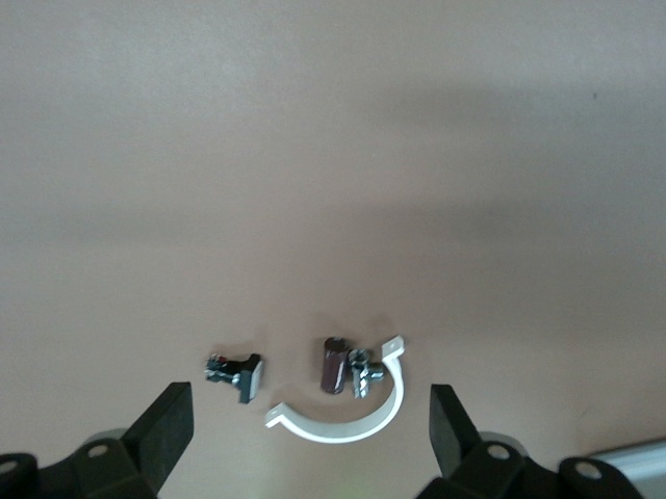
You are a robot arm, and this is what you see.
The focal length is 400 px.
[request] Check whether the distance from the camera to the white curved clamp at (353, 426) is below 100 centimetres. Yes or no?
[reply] Yes.
